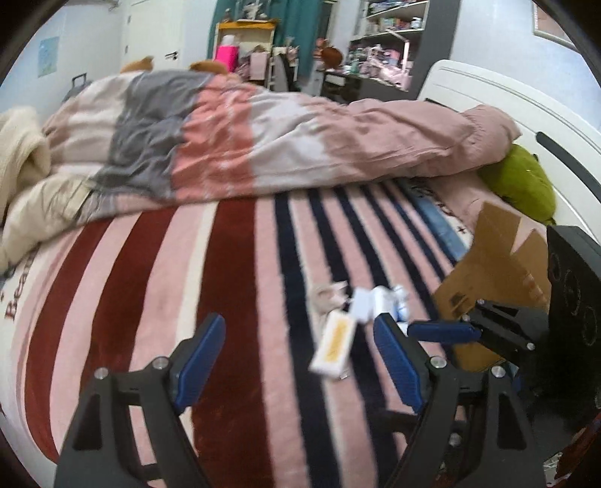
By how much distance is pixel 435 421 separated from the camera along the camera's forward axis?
45 millimetres

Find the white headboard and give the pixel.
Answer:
(507, 109)

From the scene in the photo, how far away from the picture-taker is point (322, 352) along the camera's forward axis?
0.229 meters

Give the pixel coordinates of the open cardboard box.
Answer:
(500,270)

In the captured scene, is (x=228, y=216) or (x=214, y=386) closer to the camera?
(x=214, y=386)

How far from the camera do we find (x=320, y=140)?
0.436m

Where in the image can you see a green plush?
[522,182]

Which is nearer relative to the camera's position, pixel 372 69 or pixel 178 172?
pixel 178 172

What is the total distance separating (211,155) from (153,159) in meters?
0.117

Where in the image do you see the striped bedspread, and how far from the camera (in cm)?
(225, 282), 28.5 cm

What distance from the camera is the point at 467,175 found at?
565mm

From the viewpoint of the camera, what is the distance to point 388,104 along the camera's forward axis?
0.512 meters

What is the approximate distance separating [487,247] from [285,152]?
0.375 m

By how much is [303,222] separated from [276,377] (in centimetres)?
26.5

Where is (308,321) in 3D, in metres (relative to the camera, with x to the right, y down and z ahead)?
(0.010, 0.081, 0.268)

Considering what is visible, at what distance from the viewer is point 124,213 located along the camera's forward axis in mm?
333

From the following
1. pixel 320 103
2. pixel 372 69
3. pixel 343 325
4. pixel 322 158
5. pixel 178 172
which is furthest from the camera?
pixel 372 69

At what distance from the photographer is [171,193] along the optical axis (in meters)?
0.369

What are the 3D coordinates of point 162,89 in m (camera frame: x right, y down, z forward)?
(-0.317, -0.380, 0.361)

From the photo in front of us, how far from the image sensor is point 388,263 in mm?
361

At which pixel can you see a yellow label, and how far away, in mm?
(334, 347), 235 mm

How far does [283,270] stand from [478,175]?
77.7 centimetres
